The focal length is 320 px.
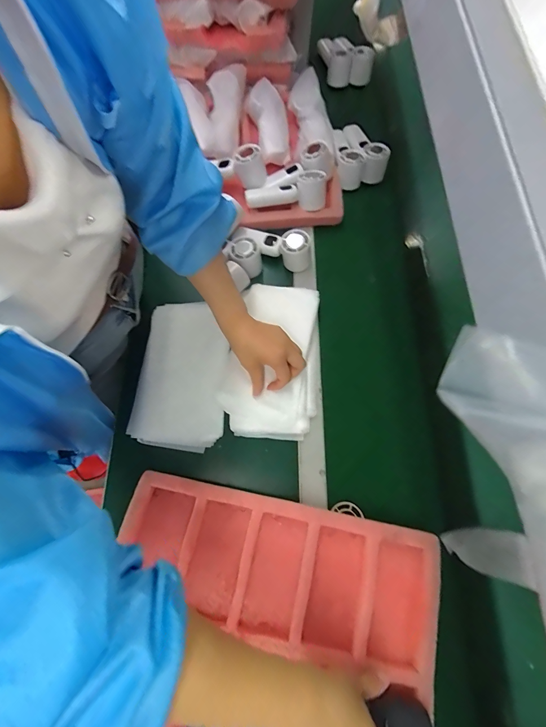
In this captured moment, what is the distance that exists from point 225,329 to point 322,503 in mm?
299

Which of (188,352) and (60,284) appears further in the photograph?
(188,352)

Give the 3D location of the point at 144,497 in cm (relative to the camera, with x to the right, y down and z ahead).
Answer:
(-18.4, 19.3, 45.9)

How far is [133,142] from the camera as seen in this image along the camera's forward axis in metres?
0.306

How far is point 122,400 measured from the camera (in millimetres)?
541

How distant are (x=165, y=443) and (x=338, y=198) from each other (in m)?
0.565

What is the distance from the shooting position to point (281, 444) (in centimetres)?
51.4

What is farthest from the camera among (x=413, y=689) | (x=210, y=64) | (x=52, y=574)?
(x=210, y=64)

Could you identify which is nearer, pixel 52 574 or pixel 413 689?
pixel 52 574

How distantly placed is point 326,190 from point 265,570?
0.655 metres

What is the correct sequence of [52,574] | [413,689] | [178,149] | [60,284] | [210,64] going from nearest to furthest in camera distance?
[52,574]
[60,284]
[178,149]
[413,689]
[210,64]

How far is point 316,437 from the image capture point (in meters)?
0.515

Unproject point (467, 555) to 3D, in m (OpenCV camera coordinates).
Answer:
(0.270, 0.266, 0.443)

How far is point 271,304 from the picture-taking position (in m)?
0.585

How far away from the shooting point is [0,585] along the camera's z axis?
0.177 meters

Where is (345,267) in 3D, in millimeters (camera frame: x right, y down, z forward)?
(145, -191, 639)

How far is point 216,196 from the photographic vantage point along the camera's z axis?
0.382 m

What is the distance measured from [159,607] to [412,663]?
1.190 feet

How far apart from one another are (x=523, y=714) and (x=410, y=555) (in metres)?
0.249

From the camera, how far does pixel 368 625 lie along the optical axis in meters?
0.421

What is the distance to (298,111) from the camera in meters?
0.672

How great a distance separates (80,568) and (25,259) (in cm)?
21.2
